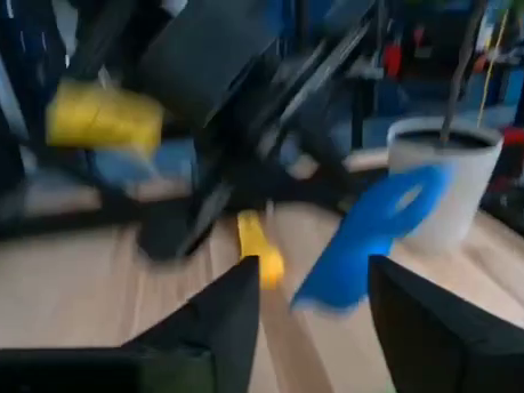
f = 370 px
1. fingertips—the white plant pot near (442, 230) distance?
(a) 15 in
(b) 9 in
(a) 15 in
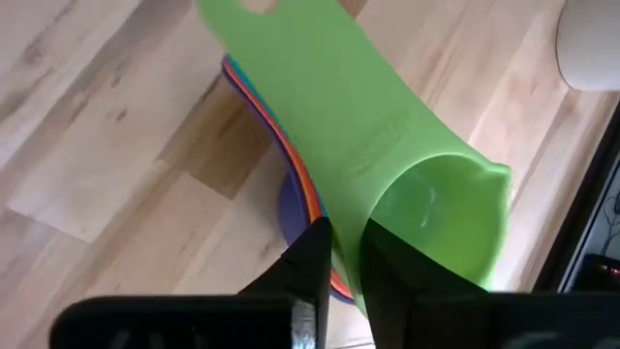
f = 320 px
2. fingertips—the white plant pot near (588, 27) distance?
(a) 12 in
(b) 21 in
(a) 12 in
